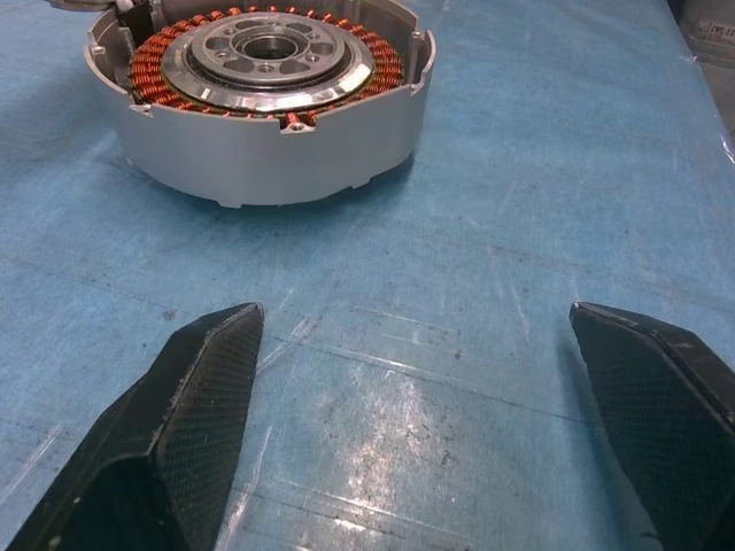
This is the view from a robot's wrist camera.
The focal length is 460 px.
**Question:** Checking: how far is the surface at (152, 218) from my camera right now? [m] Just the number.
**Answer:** 0.126

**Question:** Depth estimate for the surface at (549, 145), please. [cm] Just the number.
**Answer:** 16.6

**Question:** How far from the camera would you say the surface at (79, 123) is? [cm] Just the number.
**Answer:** 15.0

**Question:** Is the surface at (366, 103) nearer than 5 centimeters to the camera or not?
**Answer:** No

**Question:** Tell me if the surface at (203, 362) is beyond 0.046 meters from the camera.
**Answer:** Yes

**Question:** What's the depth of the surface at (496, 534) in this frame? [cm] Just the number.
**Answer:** 8.3

